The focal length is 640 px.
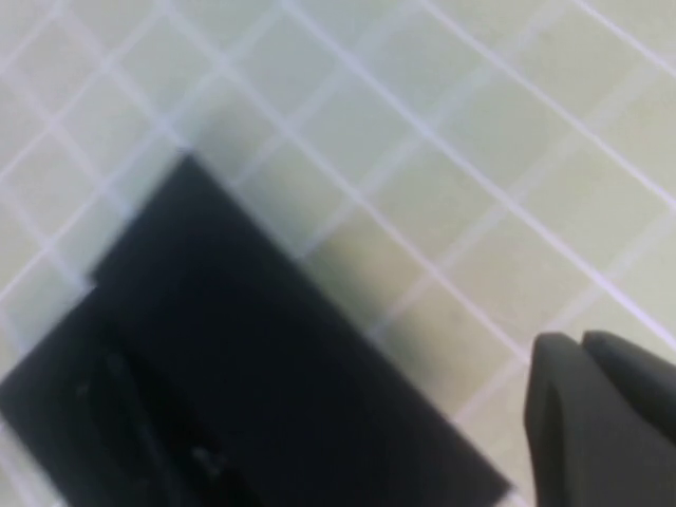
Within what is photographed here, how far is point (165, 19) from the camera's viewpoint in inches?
12.82

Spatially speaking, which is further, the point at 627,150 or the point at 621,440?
the point at 627,150

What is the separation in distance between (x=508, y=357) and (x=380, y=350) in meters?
0.05

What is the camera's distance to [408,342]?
0.867 ft

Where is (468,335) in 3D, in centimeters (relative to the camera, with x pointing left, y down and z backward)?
(-5.3, 2.8, -25.8)

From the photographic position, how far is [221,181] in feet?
0.99

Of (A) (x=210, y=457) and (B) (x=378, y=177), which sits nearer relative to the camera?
(A) (x=210, y=457)

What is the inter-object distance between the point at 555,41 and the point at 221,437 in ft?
0.69

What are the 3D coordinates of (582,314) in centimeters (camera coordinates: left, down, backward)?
(-9.5, 1.8, -24.8)

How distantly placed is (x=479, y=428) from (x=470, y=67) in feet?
0.50

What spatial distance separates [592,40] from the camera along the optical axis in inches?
10.54

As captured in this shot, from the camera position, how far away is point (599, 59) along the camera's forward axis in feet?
0.87

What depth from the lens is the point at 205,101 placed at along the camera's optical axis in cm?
31.1

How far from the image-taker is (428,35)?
287 millimetres

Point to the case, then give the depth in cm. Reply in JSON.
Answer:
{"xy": [244, 359], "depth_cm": 23.5}

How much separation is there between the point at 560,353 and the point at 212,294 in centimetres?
16.0

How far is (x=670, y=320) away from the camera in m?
0.24
